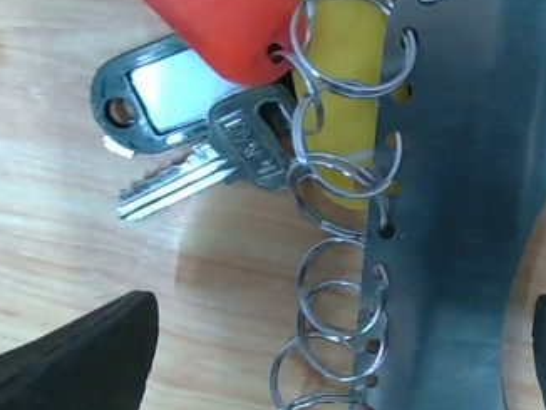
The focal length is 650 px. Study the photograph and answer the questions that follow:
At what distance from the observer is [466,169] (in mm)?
128

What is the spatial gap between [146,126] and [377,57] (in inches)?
2.06

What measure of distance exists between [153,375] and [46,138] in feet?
0.218

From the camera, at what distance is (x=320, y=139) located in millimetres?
136

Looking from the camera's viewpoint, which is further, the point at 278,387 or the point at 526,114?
the point at 278,387

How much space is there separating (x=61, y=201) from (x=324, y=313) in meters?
0.068

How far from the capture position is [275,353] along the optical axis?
0.165 metres

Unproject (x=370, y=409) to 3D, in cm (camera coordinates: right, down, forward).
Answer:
(2.5, 5.1, 16.0)

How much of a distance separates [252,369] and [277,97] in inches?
2.85

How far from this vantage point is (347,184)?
139 mm

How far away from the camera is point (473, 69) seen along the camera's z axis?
0.395 ft

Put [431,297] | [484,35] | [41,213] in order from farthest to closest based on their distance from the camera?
[41,213], [431,297], [484,35]

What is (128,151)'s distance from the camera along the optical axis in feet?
0.503

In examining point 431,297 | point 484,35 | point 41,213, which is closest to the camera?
point 484,35

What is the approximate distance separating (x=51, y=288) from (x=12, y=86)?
51 mm

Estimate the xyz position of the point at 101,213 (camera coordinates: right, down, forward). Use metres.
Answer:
(-0.040, 0.002, 0.163)

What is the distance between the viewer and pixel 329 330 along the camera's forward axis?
0.517 feet

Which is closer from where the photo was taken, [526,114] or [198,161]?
[526,114]

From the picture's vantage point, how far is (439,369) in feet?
0.487

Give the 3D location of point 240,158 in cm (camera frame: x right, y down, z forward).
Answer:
(-0.7, -1.0, 14.3)

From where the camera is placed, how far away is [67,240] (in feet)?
0.551

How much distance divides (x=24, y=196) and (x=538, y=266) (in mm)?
122

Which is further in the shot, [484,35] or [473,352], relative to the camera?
[473,352]
